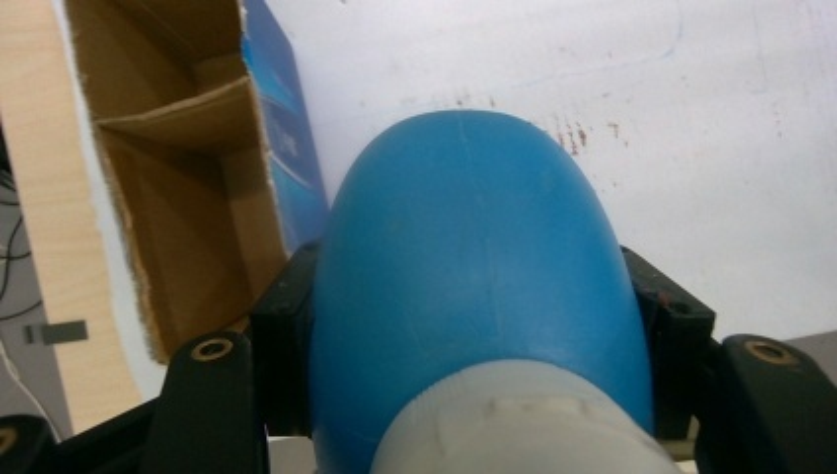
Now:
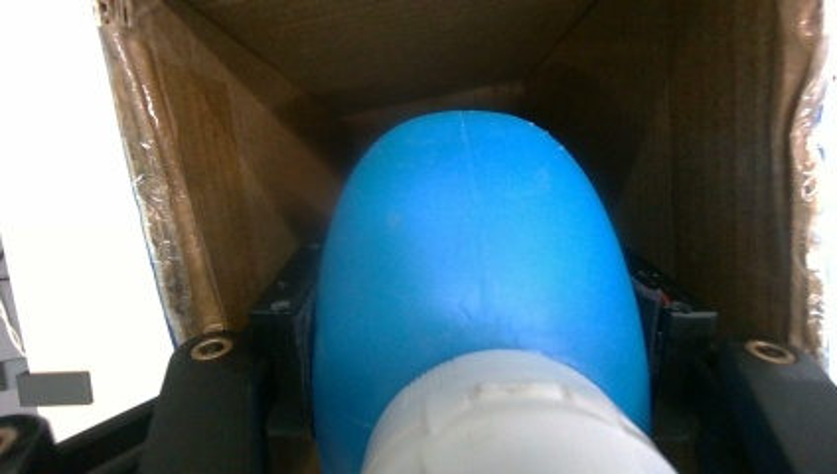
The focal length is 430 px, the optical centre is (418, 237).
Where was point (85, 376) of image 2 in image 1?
[83, 323]
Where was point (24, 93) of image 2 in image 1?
[42, 160]
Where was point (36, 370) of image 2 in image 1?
[53, 322]
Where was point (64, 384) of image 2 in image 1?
[68, 329]
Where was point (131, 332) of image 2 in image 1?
[109, 292]
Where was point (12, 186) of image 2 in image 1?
[36, 213]
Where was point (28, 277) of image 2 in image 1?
[47, 266]
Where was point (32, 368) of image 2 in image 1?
[51, 321]
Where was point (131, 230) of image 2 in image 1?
[107, 231]
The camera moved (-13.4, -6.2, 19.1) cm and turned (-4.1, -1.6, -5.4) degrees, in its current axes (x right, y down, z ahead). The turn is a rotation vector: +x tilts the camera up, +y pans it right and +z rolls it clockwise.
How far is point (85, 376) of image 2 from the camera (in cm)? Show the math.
In image 1: (83, 323)
Lens distortion: small
Corrected for the turn = (83, 323) rotated by (4.1, 1.6, 5.4) degrees = (100, 260)
Shift in y = 260 − 376 = -116 px
Pixels from centre = 260 − 237 = 23 px
Depth = (focal length × move down − pixels from centre × move ahead) ÷ shift = (430 × (-6.2) − 23 × 19.1) ÷ (-116) = (-2666 − 439.3) ÷ (-116) = -3105.3 ÷ (-116) = 26.8 cm
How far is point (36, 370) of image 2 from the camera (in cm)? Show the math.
In image 1: (53, 322)
Lens distortion: small
Corrected for the turn = (53, 322) rotated by (4.1, 1.6, 5.4) degrees = (71, 256)
Shift in y = 256 − 370 = -114 px
Pixels from centre = 256 − 237 = 19 px
Depth = (focal length × move down − pixels from centre × move ahead) ÷ shift = (430 × (-6.2) − 19 × 19.1) ÷ (-114) = (-2666 − 362.9) ÷ (-114) = -3028.9 ÷ (-114) = 26.6 cm
